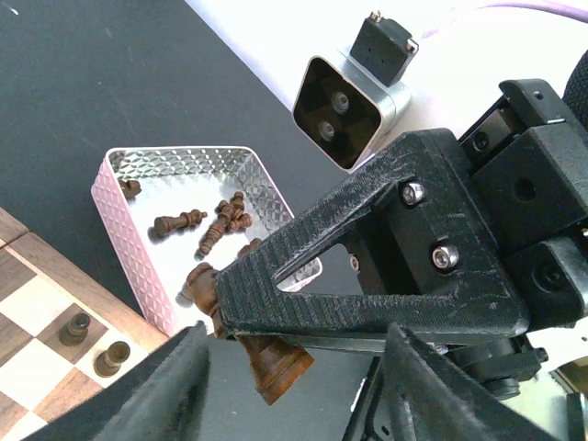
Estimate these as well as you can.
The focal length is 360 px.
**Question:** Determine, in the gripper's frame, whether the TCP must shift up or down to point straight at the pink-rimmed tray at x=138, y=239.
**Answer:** Down.

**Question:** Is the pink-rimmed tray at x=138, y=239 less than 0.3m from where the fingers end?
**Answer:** Yes.

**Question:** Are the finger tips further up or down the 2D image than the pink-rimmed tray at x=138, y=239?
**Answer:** Down.

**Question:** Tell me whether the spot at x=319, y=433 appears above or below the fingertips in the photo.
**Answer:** Below.

